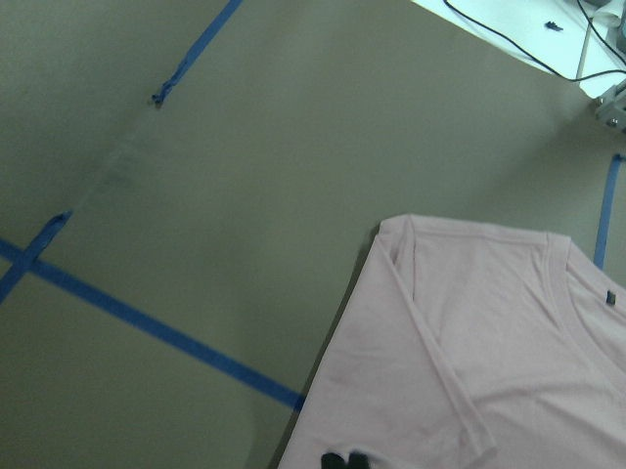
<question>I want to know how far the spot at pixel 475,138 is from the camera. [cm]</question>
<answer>Close to 42.5 centimetres.</answer>
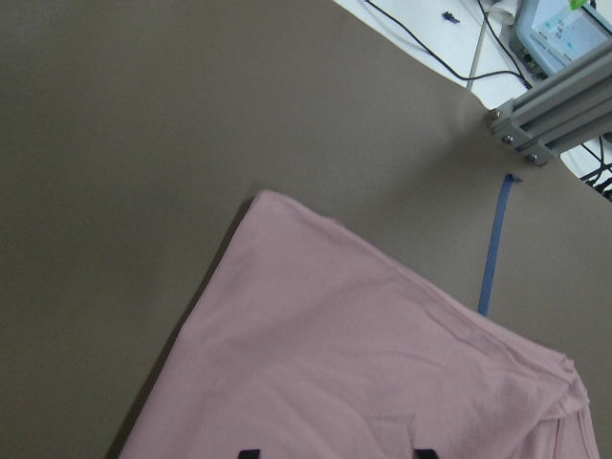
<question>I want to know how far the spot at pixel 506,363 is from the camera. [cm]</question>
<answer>Close to 34.7 centimetres.</answer>
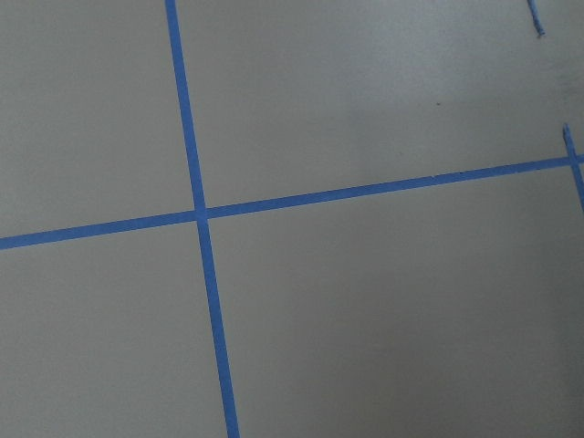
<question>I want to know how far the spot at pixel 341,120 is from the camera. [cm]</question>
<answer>Close to 42.6 centimetres.</answer>
